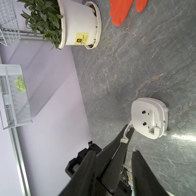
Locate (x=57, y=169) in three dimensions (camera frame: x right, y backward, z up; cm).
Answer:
(-23.3, -70.1, -39.5)

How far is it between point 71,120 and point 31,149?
0.247 metres

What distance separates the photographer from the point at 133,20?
287 millimetres

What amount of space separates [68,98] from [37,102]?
0.562ft

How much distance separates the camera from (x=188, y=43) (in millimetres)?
187

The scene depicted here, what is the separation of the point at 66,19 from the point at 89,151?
1.324ft

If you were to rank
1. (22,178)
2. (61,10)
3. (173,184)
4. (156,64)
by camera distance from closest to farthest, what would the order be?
(156,64) → (173,184) → (61,10) → (22,178)

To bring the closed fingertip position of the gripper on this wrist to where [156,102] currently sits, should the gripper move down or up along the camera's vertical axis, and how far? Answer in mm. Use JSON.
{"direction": "up", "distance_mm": 39}

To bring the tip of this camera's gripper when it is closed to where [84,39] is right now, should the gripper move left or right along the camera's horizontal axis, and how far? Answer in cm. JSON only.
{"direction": "left", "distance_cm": 6.4}

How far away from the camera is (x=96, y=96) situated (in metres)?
0.562

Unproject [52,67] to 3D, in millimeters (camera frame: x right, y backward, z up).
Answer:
(-287, -757, 188)

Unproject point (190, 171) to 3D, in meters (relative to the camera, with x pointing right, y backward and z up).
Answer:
(0.212, -0.228, -0.157)

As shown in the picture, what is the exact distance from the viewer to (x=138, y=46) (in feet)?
0.947

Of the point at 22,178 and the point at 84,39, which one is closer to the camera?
the point at 84,39

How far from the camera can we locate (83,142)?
779mm

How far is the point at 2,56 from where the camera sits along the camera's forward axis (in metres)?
0.659

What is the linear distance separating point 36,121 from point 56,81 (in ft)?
0.828

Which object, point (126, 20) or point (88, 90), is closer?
point (126, 20)

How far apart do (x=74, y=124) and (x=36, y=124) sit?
0.210m

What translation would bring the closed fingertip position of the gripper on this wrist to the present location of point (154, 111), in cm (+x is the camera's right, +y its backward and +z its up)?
(11.8, -14.6, 1.8)

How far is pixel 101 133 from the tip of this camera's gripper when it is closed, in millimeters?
517

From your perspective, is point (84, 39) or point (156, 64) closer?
point (156, 64)

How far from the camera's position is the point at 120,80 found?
37.9cm

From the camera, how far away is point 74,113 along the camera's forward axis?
777 mm

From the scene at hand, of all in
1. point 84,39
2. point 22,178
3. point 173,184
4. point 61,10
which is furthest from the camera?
point 22,178

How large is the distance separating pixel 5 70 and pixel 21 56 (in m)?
0.198

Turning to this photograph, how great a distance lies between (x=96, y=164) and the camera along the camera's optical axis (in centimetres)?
14.2
